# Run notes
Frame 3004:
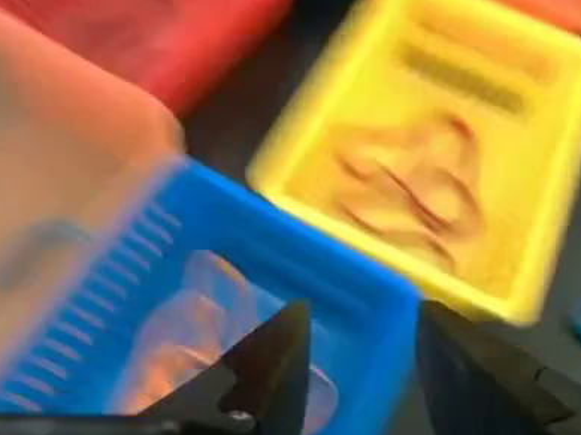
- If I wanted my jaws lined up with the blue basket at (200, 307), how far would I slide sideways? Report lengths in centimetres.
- Left by 5.9cm.
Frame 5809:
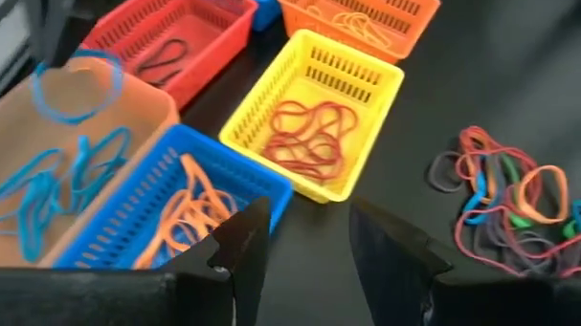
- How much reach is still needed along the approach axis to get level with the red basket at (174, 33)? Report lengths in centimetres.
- 30.6cm.
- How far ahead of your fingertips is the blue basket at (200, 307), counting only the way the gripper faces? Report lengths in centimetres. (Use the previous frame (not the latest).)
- 9.7cm.
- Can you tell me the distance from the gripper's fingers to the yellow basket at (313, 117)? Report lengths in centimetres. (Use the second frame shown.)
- 23.0cm.
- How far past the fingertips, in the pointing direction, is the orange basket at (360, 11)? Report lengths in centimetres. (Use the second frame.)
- 34.4cm.
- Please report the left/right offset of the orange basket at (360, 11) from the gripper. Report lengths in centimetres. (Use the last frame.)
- Right by 9.7cm.
